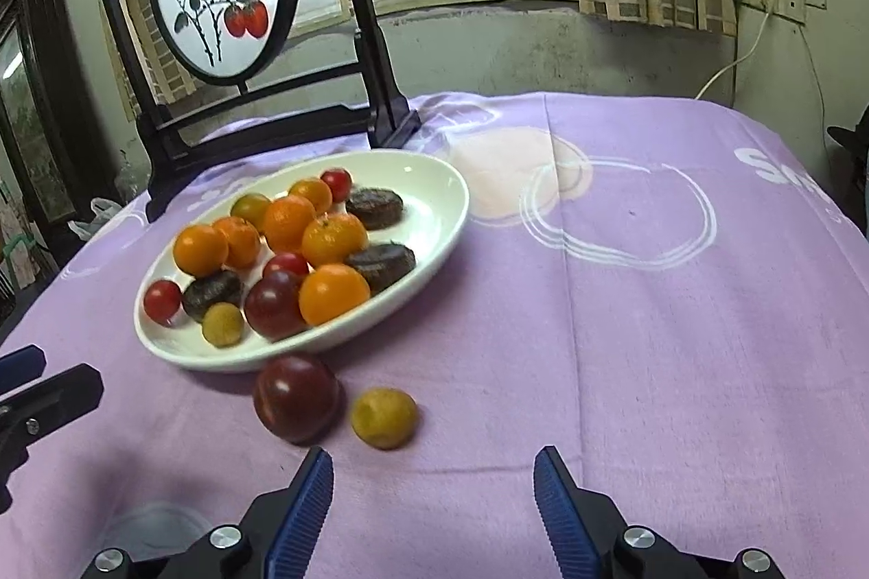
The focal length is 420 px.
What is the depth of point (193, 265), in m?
0.244
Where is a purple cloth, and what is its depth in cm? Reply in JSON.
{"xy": [674, 312], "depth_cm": 20.2}
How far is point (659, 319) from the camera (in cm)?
20.1
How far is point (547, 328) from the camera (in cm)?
21.5
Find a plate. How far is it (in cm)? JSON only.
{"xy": [434, 191], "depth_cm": 30.5}
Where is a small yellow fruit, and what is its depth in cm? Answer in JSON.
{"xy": [384, 418], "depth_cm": 17.7}
